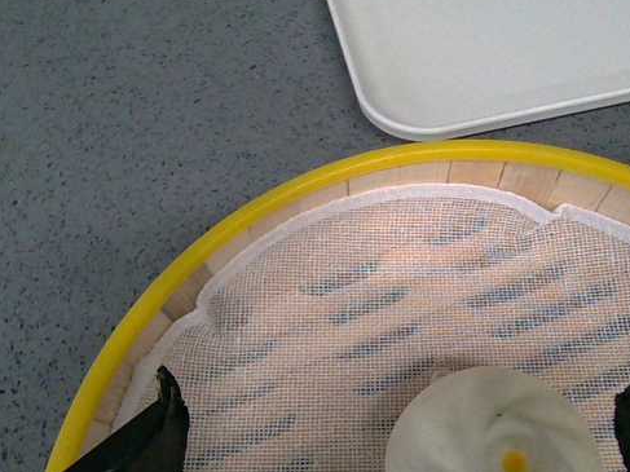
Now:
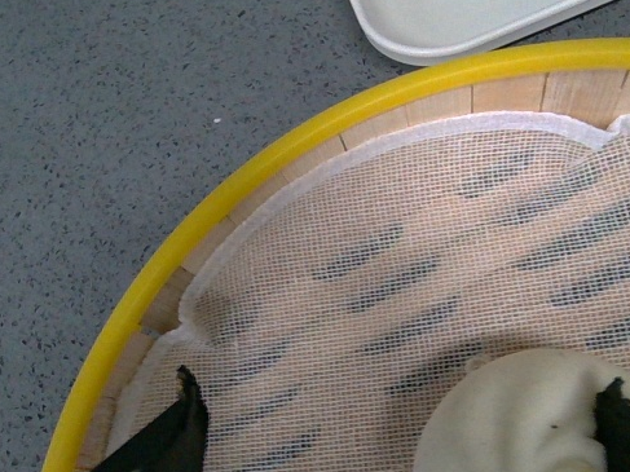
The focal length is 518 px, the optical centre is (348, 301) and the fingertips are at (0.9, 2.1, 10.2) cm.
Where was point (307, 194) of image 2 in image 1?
[318, 224]
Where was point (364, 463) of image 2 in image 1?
[339, 448]
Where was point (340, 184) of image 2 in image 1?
[345, 220]
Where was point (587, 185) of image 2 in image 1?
[534, 252]
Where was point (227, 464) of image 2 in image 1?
[218, 441]
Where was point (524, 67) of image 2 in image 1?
[490, 155]
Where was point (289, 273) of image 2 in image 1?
[292, 286]
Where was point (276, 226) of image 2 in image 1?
[289, 246]
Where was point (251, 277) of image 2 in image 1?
[261, 284]
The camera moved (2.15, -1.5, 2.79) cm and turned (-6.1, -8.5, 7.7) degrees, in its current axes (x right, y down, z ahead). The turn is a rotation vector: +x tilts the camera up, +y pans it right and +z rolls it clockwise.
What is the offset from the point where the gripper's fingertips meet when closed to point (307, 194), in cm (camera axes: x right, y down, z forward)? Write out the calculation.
Same point in image 1: (318, 224)
Lens distortion: small
Corrected for the turn = (318, 224) rotated by (6.1, 8.5, -7.7) degrees = (381, 166)
Parallax in x = 381 - 307 = 74 px
Pixels from centre = 381 - 348 = 33 px
Depth = (focal length * move right - pixels from centre * move ahead) / parallax = (518 * 2.15 - 33 * 2.79) / 74 = (1113.7 - 92.07) / 74 = 1021.63 / 74 = 13.8 cm
Right of the camera = (x - centre x) * depth / focal length = (307 - 348) * 13.8 / 518 = -1.1 cm
Down from the camera = (y - centre y) * depth / focal length = (194 - 301) * 13.8 / 518 = -2.9 cm
Offset = (right, down, depth) - fingertips = (-1.1, -2.9, 13.8) - (0.9, 2.1, 10.2) = (-2.0, -5.0, 3.6) cm
Would closing now pinch that exact spot? no
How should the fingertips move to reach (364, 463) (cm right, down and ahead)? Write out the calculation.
Same point in image 1: (339, 448)
Lens distortion: small
Corrected for the turn = (339, 448) rotated by (6.1, 8.5, -7.7) degrees = (431, 386)
Parallax in y = 386 - 463 = -77 px
Pixels from centre = 386 - 301 = 85 px
Depth = (focal length * move down - pixels from centre * move ahead) / parallax = (518 * (-1.5) - 85 * 2.79) / (-77) = (-777 - 237.15) / (-77) = -1014.15 / (-77) = 13.2 cm
Right of the camera = (x - centre x) * depth / focal length = (364 - 348) * 13.2 / 518 = 0.4 cm
Down from the camera = (y - centre y) * depth / focal length = (463 - 301) * 13.2 / 518 = 4.1 cm
Offset = (right, down, depth) - fingertips = (0.4, 4.1, 13.2) - (0.9, 2.1, 10.2) = (-0.5, 2.0, 3.0) cm
Would closing now pinch that exact spot? no
